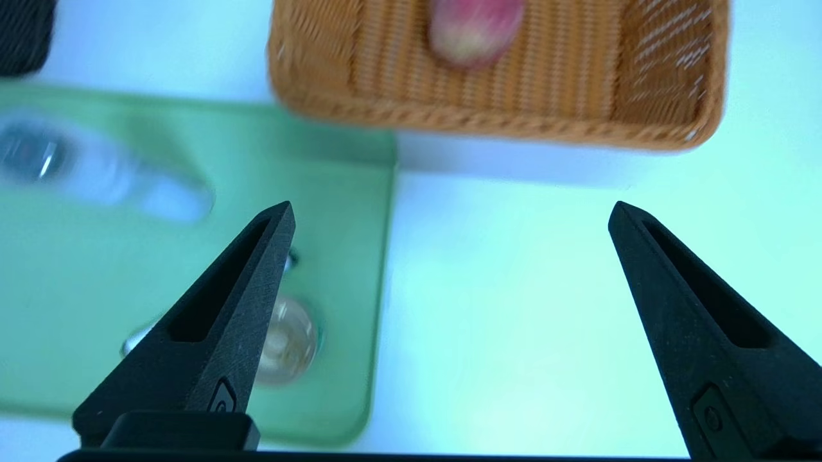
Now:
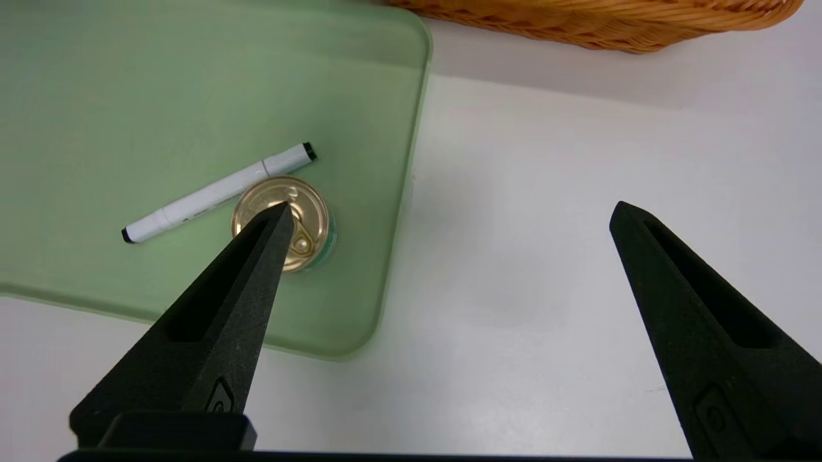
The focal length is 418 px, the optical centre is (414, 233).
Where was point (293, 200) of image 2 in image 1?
[281, 316]
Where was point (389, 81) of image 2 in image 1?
[361, 183]
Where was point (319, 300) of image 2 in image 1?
[311, 395]
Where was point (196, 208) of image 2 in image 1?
hidden
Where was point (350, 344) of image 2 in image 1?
[343, 433]
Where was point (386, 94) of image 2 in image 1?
[359, 196]
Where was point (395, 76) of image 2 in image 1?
[366, 178]
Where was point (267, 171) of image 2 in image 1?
hidden
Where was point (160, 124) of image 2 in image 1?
[146, 235]
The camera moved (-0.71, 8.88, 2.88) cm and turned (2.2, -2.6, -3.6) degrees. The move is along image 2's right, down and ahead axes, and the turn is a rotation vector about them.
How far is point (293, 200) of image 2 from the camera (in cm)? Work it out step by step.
Match in image 1: (281, 316)
Lens distortion: small
With the camera's turn undone = (281, 316) rotated by (-2.2, 2.6, 3.6) degrees = (295, 324)
Disparity in y = 324 - 200 = 124 px
Pixels from centre = 324 - 233 = 91 px
Depth = (focal length * move down - pixels from centre * move ahead) / disparity = (418 * 8.88 - 91 * 2.88) / 124 = (3711.84 - 262.08) / 124 = 3449.76 / 124 = 27.8 cm
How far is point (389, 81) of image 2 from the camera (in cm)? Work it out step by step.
Match in image 1: (361, 183)
Lens distortion: small
With the camera's turn undone = (361, 183) rotated by (-2.2, 2.6, 3.6) degrees = (383, 197)
Disparity in y = 197 - 81 = 116 px
Pixels from centre = 197 - 233 = -36 px
Depth = (focal length * move down - pixels from centre * move ahead) / disparity = (418 * 8.88 - (-36) * 2.88) / 116 = (3711.84 - (-103.68)) / 116 = 3815.52 / 116 = 32.9 cm
